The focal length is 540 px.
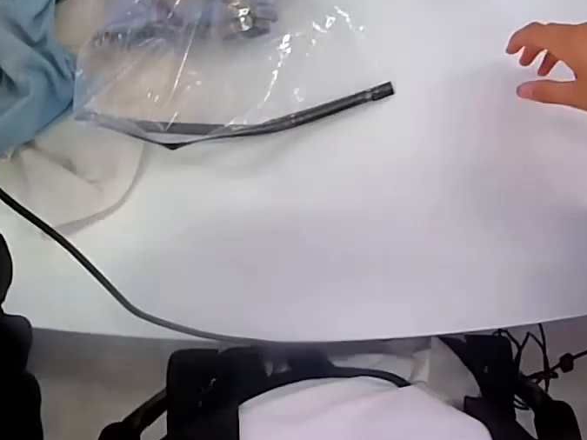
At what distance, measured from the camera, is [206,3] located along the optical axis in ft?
1.247

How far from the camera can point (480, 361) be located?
1.926 feet

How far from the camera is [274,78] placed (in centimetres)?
43.3

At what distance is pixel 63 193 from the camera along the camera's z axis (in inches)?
16.76

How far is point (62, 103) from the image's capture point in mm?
402

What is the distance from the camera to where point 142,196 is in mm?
426
